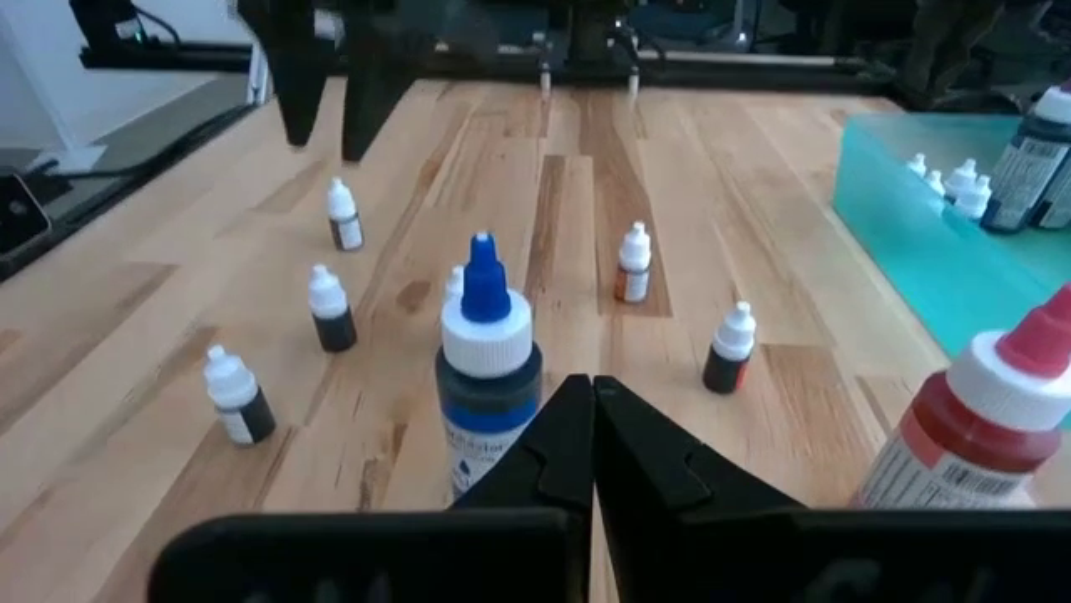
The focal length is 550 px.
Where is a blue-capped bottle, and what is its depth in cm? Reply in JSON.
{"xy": [489, 359], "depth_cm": 16.0}
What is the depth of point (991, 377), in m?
0.147
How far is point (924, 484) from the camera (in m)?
0.167
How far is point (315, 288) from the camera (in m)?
0.268
